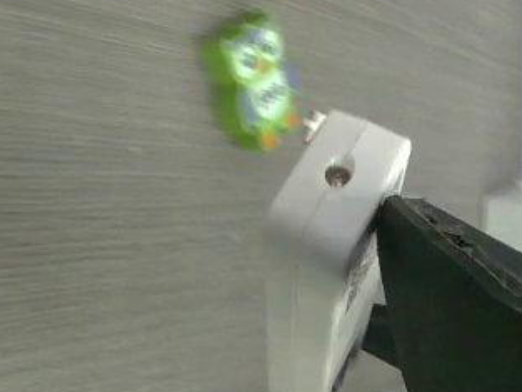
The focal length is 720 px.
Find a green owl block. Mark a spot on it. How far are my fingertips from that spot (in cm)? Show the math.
Where the fingertips would meet: at (179, 213), depth ≈ 14.9 cm
Green owl block: at (255, 87), depth ≈ 39.4 cm
Forward = object depth − fingertip depth = 39.4 − 14.9 = 24.5 cm
Right of the fingertips ≈ 3.6 cm
Down from the fingertips ≈ -3.8 cm
Distance = √(forward² + right² + down²) = √(24.5² + 3.6² + (-3.8)²) = 25.1 cm
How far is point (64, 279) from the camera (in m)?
0.323
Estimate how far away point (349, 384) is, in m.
0.515
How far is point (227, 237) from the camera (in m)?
0.409
